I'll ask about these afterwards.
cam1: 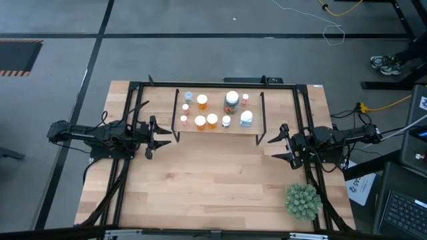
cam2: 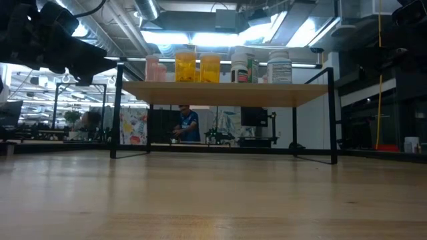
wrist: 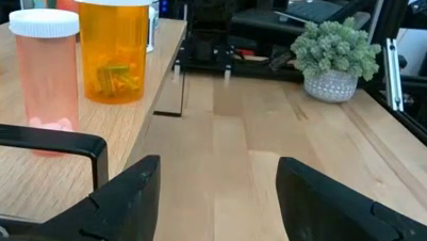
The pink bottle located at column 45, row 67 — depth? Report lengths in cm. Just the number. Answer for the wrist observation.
15
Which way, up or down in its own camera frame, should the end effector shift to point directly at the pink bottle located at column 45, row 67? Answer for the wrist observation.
up
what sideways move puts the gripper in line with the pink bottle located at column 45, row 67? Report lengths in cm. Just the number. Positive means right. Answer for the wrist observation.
-7
